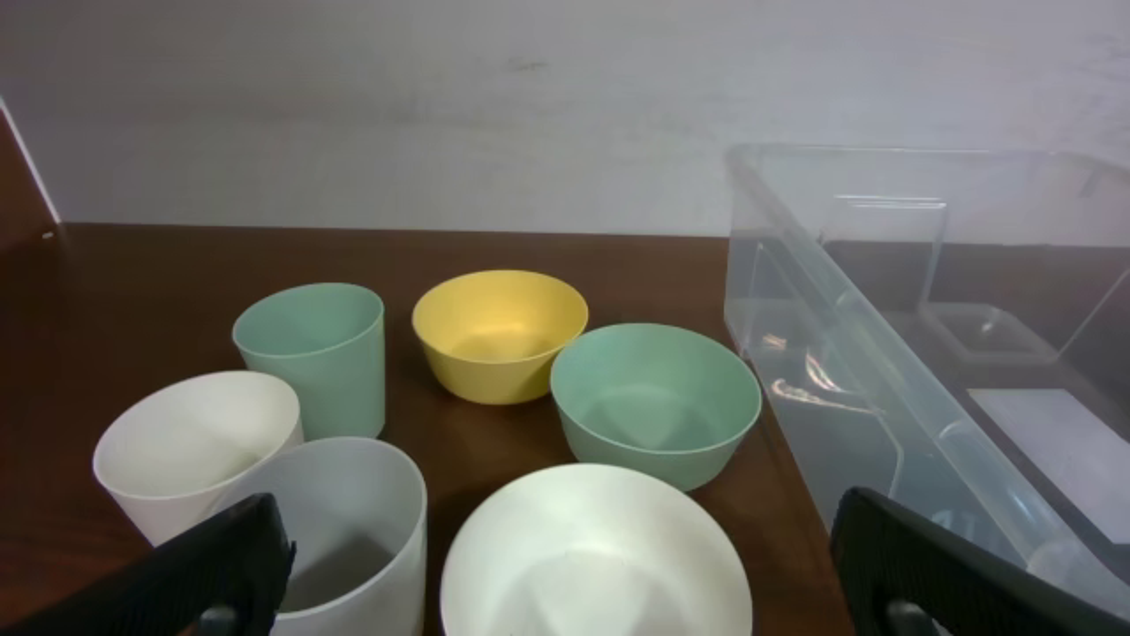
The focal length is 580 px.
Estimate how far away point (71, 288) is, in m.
0.508
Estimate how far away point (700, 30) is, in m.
0.523
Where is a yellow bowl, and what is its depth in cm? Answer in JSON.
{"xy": [497, 318], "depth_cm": 44.6}
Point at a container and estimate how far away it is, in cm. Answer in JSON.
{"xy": [927, 290], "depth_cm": 48.3}
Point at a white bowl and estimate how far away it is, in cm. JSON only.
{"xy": [590, 555], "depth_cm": 27.4}
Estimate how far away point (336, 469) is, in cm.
24.4
